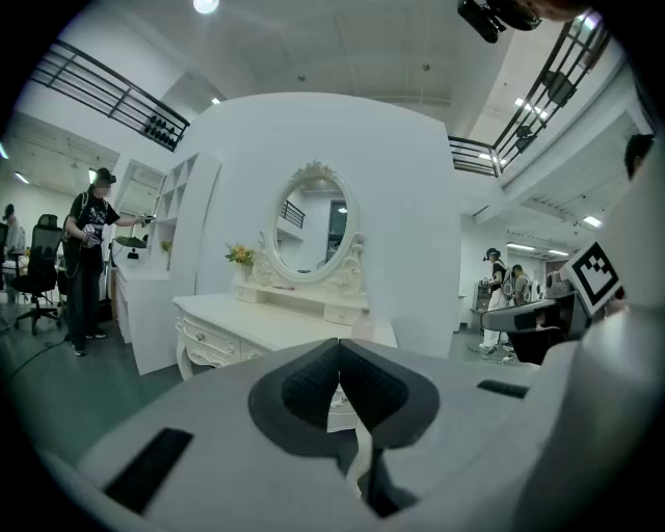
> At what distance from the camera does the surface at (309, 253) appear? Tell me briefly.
0.855 m.
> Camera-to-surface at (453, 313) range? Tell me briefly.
Depth: 0.638 m.
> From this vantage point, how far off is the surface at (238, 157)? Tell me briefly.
About 1.109 m.
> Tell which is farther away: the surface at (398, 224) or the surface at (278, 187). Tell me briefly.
Looks like the surface at (278, 187).
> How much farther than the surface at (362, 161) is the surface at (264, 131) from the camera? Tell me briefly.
Roughly 0.250 m.
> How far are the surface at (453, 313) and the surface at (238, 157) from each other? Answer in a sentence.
My estimate is 1.921 m.
